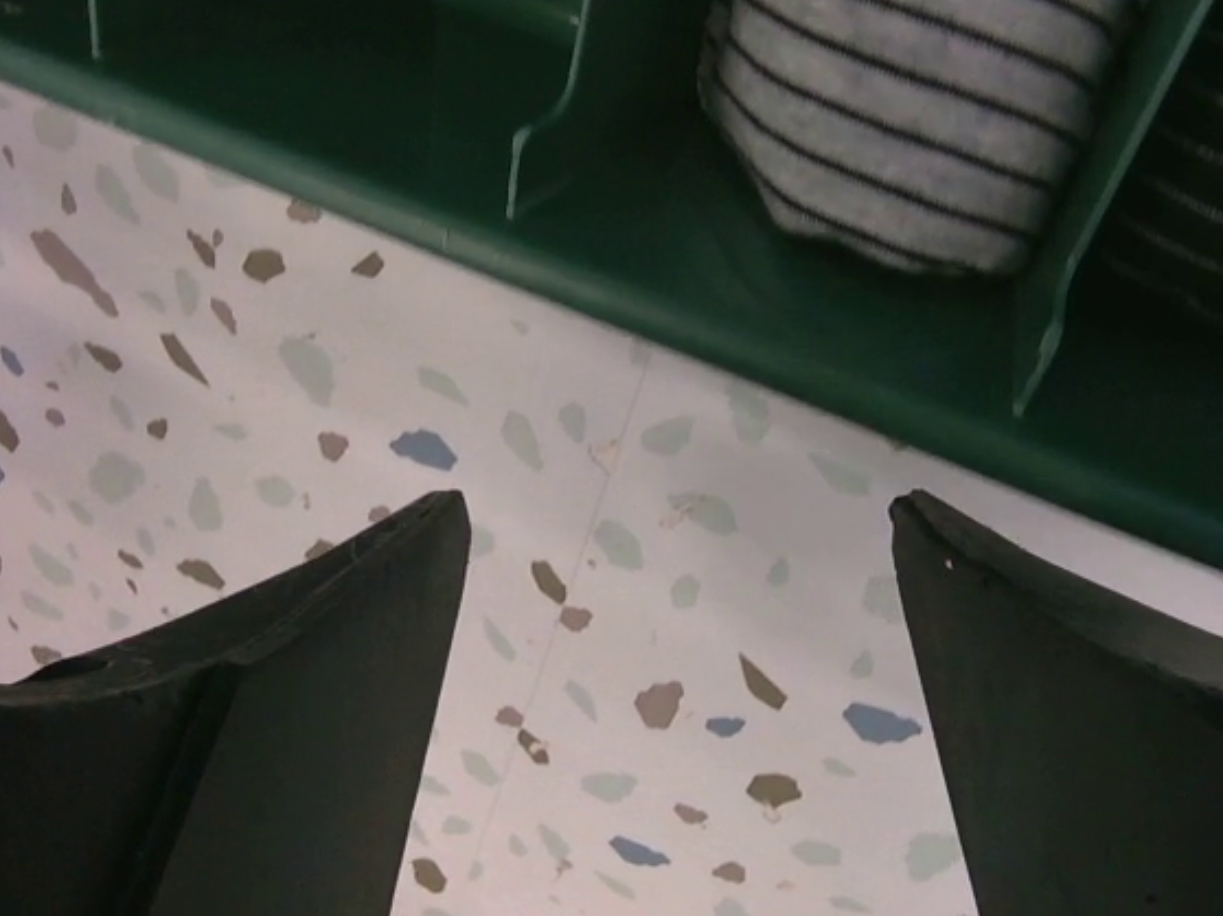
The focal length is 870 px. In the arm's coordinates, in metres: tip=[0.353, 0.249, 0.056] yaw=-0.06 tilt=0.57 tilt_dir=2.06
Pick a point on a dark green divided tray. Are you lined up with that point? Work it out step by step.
Dark green divided tray: at (439, 55)
Where the gripper would land: (742, 409)
Error right in the picture ≈ -0.041 m
Error up in the picture ≈ 0.073 m
Picture right, in the arm's axes = (cos(yaw), sin(yaw)) = (cos(-0.06), sin(-0.06)) = (0.998, -0.060)
Picture up, in the arm's axes = (-sin(yaw), cos(yaw)) = (0.060, 0.998)
Move = error right · picture right + error up · picture up = -0.041 · (0.998, -0.060) + 0.073 · (0.060, 0.998) = (-0.037, 0.075) m
New position = tip + move = (0.353, 0.249) + (-0.037, 0.075) = (0.316, 0.324) m
Length of the move = √((-0.037)² + 0.075²) = 0.084 m
Lined up (within 0.02 m)? 0.084 ≥ 0.02, so no
